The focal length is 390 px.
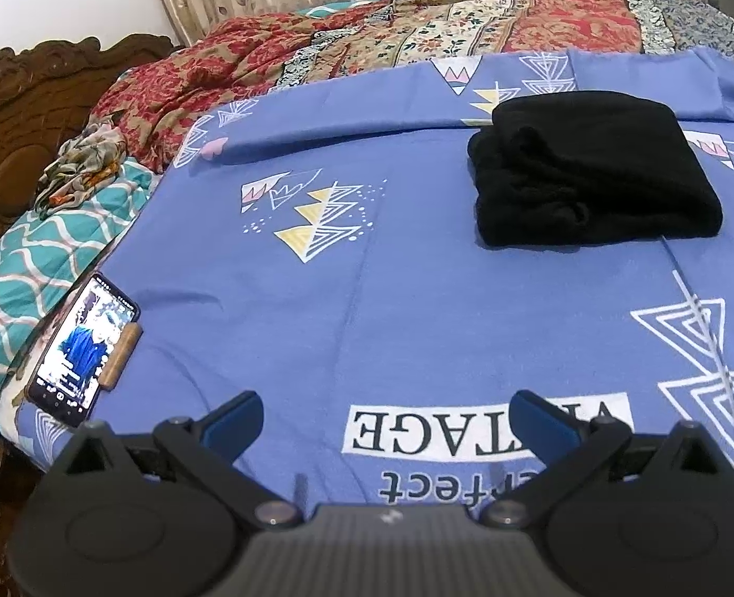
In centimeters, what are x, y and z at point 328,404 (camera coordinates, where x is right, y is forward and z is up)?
(-2.5, 24.3, -6.7)

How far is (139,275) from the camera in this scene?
0.457 m

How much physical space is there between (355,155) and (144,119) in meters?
0.541

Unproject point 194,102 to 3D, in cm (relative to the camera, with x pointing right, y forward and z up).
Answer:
(-38.6, 72.8, 42.9)

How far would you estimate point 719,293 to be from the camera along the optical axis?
0.673 ft

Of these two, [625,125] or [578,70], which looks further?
[578,70]

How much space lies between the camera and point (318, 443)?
0.730 ft

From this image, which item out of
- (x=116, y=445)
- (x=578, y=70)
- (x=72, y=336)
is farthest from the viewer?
(x=578, y=70)

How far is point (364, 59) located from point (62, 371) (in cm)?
64.7

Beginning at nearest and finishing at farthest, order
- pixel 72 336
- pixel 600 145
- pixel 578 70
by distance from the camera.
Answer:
1. pixel 600 145
2. pixel 72 336
3. pixel 578 70

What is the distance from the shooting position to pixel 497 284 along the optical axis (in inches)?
10.93

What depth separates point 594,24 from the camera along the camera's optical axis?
458 mm

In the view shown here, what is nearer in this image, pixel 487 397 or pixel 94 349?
pixel 487 397

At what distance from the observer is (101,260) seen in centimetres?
57.4

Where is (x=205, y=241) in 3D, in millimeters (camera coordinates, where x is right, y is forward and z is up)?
(-200, 451, 69)

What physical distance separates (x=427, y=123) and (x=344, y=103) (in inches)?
6.16

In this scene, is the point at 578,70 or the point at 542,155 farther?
the point at 578,70

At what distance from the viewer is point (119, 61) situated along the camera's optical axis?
0.741 metres

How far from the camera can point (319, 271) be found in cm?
33.6

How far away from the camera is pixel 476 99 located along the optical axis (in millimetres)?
489

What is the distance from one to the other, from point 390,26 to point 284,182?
42.5 centimetres

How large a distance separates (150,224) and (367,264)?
456 mm

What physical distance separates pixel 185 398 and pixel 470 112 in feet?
1.572
